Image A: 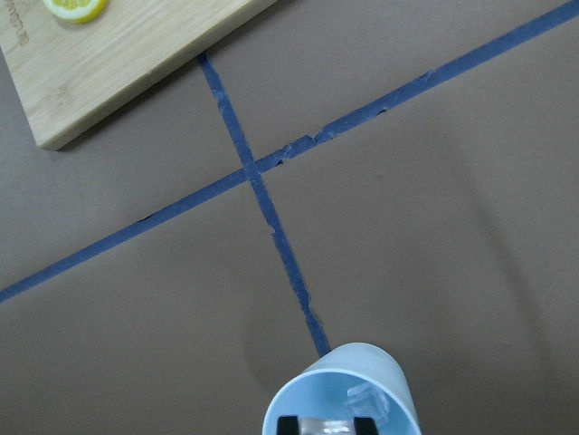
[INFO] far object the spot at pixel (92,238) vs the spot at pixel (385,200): The spot at pixel (92,238).
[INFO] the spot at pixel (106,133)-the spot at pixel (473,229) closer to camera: The spot at pixel (473,229).
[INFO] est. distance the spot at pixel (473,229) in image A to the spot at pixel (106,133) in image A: 28.3 cm.
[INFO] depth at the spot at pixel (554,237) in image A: 24.1 cm.
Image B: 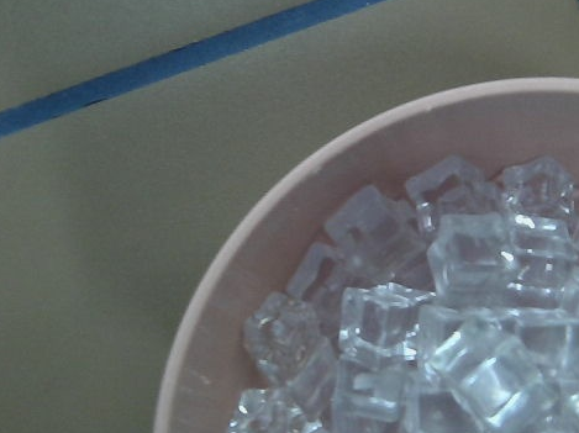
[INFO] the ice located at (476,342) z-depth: 17.5 cm.
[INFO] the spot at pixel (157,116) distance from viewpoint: 24.4 cm.
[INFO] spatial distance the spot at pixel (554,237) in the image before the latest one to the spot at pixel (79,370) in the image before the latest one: 36.4 cm.
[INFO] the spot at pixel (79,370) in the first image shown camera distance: 34.6 cm.
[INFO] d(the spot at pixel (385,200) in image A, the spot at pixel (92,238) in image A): 23.6 cm.
